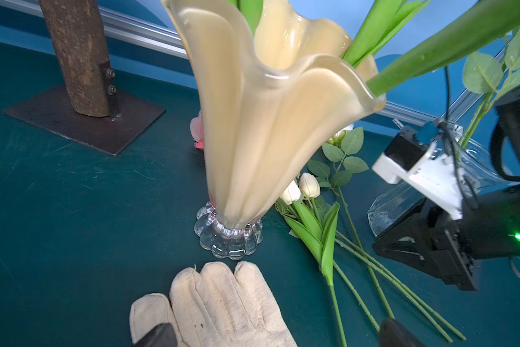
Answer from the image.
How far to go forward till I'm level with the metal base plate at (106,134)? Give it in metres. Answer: 0.250 meters.
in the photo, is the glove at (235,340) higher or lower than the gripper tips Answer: Lower.
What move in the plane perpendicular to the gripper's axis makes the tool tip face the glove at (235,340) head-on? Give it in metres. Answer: 0.042 meters left, 0.125 meters down.
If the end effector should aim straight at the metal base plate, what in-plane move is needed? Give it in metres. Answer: 0.242 meters left, 0.021 meters up.
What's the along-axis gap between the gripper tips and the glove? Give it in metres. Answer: 0.069 meters.
